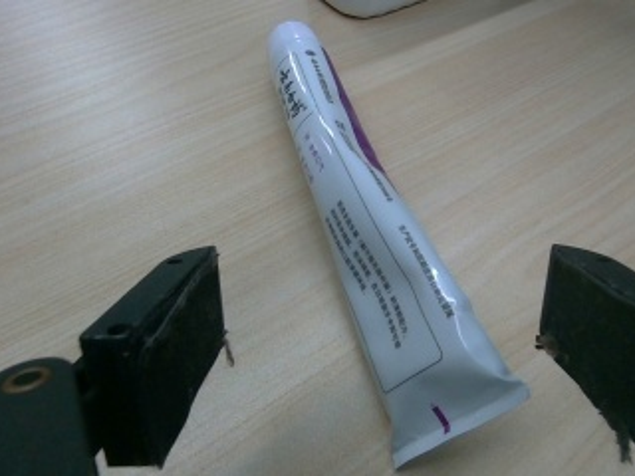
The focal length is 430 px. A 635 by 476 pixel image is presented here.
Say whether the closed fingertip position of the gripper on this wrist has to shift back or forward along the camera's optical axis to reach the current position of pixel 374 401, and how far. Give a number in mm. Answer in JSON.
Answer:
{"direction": "forward", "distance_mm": 22}

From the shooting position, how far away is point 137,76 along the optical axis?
0.24 meters

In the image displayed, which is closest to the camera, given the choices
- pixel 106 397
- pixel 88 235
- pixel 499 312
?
pixel 106 397

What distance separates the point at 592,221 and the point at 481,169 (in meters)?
0.05

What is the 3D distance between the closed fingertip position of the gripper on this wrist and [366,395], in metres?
0.05

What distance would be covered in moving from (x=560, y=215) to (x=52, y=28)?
0.976 ft

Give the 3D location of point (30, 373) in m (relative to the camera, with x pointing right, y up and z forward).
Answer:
(-0.042, -0.020, 0.067)

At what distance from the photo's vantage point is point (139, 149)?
20.3 centimetres

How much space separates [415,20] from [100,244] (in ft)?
0.72

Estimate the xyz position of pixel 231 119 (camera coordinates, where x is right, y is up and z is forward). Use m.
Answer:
(-0.042, 0.058, 0.214)

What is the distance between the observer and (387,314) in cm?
13.0

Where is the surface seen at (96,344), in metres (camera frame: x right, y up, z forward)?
(-0.032, -0.016, 0.065)

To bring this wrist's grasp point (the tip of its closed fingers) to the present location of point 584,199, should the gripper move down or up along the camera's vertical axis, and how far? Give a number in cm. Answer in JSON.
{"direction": "up", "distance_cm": 2.4}

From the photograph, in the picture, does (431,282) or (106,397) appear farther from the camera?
(431,282)

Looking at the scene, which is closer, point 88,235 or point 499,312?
point 499,312

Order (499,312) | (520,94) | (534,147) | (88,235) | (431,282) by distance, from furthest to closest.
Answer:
(520,94) > (534,147) > (88,235) > (499,312) > (431,282)

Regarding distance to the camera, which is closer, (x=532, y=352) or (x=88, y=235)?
(x=532, y=352)

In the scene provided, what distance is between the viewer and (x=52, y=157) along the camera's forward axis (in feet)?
0.66

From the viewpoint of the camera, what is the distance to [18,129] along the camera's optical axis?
21.4cm

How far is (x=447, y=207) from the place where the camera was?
177 millimetres

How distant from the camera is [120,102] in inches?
8.80

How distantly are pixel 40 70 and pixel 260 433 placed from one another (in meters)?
0.23

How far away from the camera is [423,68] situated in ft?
0.77

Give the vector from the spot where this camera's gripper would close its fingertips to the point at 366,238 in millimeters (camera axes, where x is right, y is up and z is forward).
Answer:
(-2, 7, 25)

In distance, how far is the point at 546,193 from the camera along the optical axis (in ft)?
0.59

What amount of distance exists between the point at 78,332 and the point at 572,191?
0.661 ft

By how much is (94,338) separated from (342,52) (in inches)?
8.71
